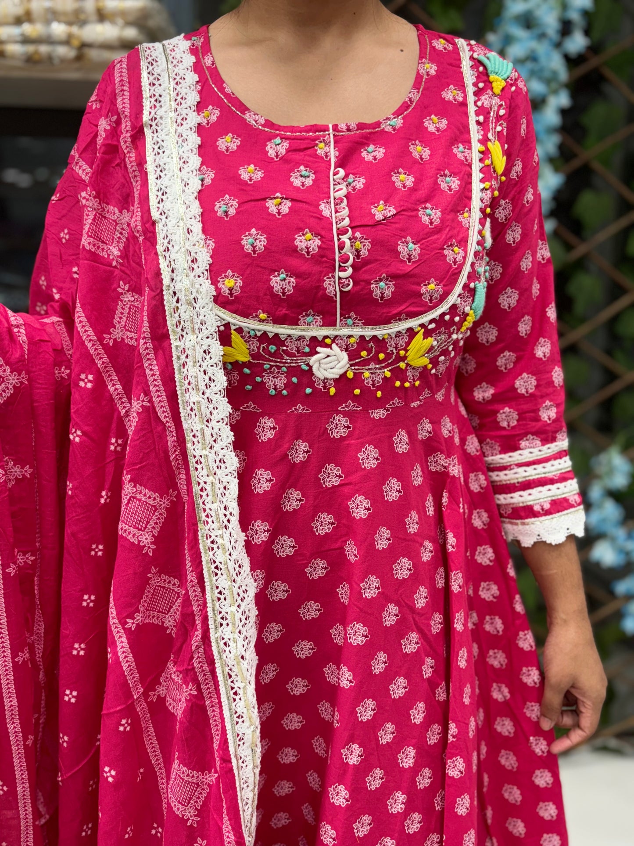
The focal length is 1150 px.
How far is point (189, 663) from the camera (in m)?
0.93
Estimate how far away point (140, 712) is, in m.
0.96
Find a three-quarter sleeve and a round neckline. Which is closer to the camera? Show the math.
Three-quarter sleeve: pixel (517, 341), depth ≈ 102.7 cm
Round neckline: pixel (308, 128), depth ≈ 92.8 cm
Depths: 92.8 < 102.7
Closer: round neckline
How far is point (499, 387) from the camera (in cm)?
104.1
